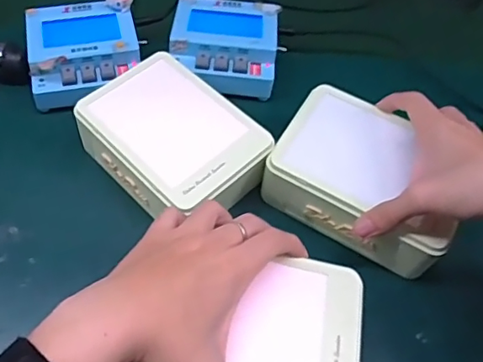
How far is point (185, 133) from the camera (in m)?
0.418
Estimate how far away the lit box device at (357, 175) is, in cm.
42.5
